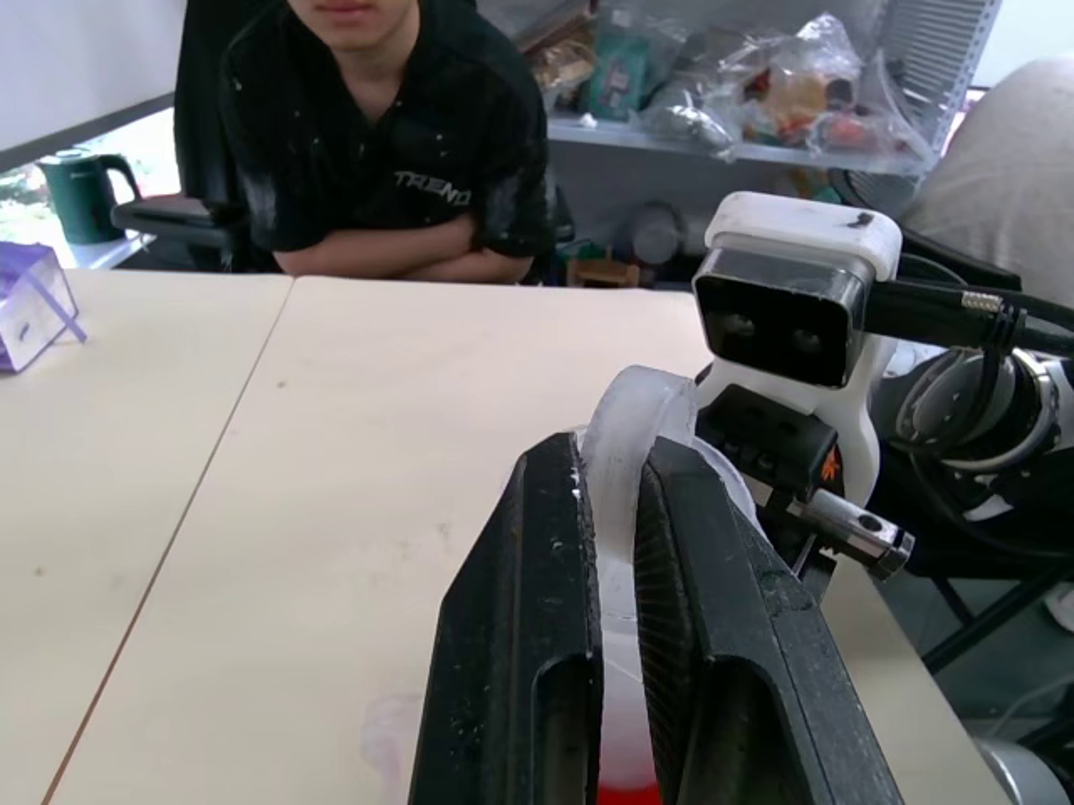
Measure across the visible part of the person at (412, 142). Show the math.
Actual size ≈ 43.0 cm
Opposite edges: (225, 142), (547, 142)
Apparent size = 547 - 225 = 322 px
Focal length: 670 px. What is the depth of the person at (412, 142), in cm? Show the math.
Depth = focal length · actual size / apparent size = 670 · 43.0 / 322 = 89.5 cm
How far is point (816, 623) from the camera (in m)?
0.064
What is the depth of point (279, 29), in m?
0.831
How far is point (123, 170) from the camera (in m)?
1.238
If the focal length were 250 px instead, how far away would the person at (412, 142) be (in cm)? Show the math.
Depth = focal length · actual size / apparent size = 250 · 43.0 / 322 = 33.4 cm
